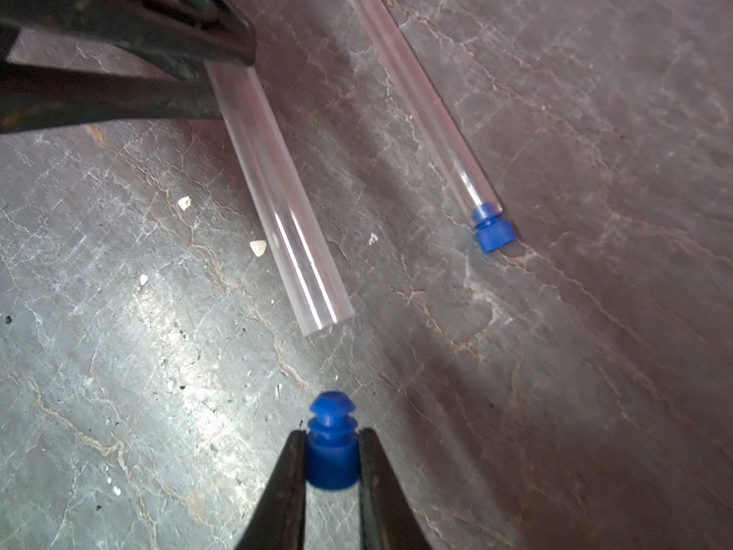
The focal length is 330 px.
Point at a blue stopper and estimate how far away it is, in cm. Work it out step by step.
Pixel: (331, 470)
Endpoints: (307, 440), (358, 440)
Apparent size = 358 - 307 = 51 px
Real size ≈ 1.4 cm
Distance from the camera = focal length * real size / apparent size = 330 * 1.4 / 51 = 9.1 cm
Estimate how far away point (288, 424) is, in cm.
15.7
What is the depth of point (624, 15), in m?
0.180
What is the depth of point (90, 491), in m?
0.159
